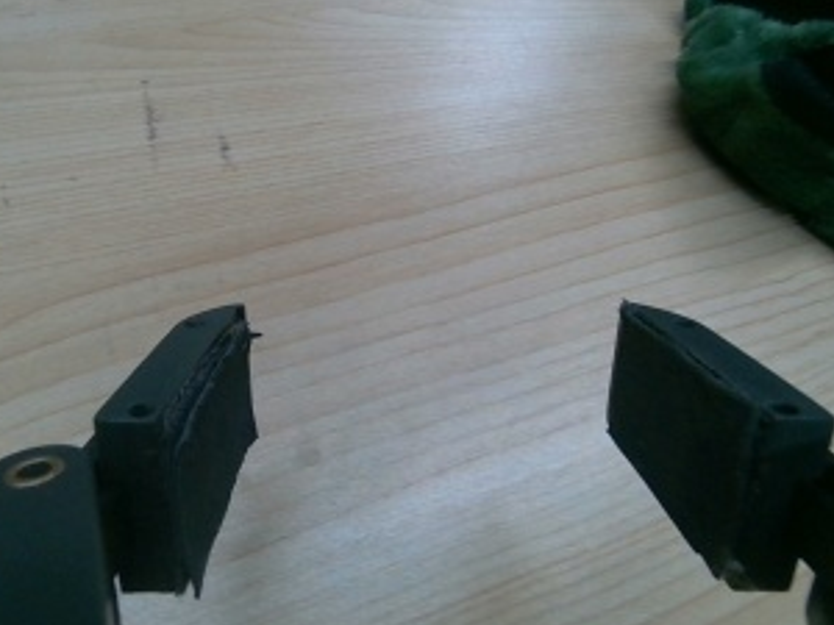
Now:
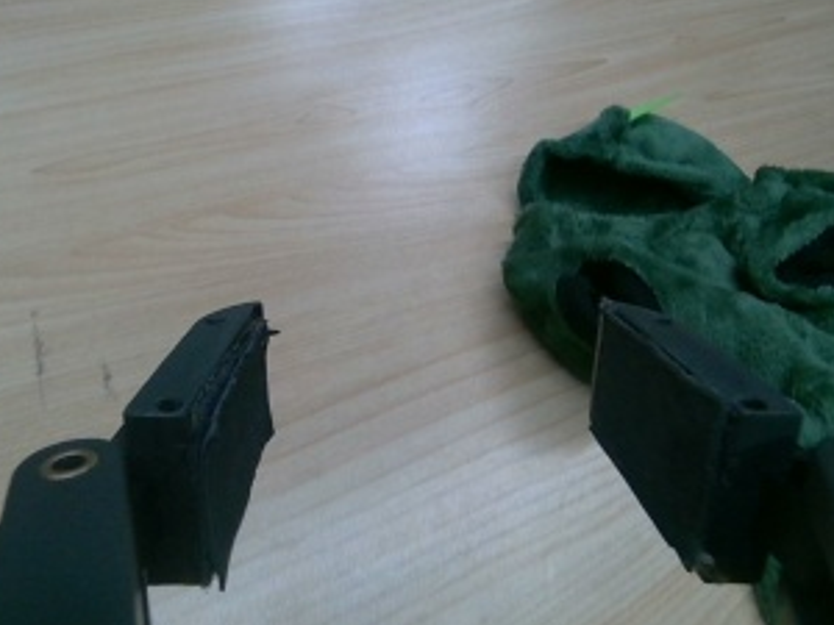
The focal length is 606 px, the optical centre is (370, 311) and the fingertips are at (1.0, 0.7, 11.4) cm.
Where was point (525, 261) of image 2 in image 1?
[708, 58]
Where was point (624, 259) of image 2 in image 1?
out of view
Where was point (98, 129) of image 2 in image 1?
out of view
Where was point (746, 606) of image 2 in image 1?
out of view
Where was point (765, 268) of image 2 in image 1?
out of view
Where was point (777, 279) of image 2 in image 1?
out of view
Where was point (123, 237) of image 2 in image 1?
[239, 19]
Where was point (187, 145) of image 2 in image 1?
out of view
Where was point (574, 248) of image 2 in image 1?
[775, 39]
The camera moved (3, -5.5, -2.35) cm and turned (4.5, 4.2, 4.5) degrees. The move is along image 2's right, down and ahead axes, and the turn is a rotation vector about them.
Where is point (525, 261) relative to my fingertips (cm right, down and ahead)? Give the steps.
Match in image 1: (708, 58)
Lens distortion: small
Corrected for the turn = (708, 58) rotated by (-4.5, -4.2, -4.5) degrees = (626, 98)
Parallax in y = 98 - 261 = -163 px
Pixels from centre = 98 - 311 = -213 px
Depth = (focal length × move down - pixels from centre × move ahead) / parallax = (606 × (-5.5) - (-213) × (-2.35)) / (-163) = (-3333 - 500.55) / (-163) = -3833.55 / (-163) = 23.5 cm
Right of the camera = (x - centre x) × depth / focal length = (525 - 370) × 23.5 / 606 = 6.0 cm
Down from the camera = (y - centre y) × depth / focal length = (261 - 311) × 23.5 / 606 = -1.9 cm
From the fingertips = (right, down, depth) - fingertips = (6.0, -1.9, 23.5) - (1.0, 0.7, 11.4) = (5.0, -2.6, 12.1) cm
Would the fingertips close on that exact spot? no
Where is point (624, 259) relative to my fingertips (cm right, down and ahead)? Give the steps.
Match in image 1: out of view, so can't triangulate
Estimated depth ≈ 21.1 cm
Right of the camera = (x - centre x) × depth / focal length = (624 - 370) × 21.1 / 606 = 8.8 cm
Down from the camera = (y - centre y) × depth / focal length = (259 - 311) × 21.1 / 606 = -1.8 cm
From the fingertips = (right, down, depth) - fingertips = (8.8, -1.8, 21.1) - (1.0, 0.7, 11.4) = (7.8, -2.5, 9.7) cm
Would the fingertips close on that exact spot? no
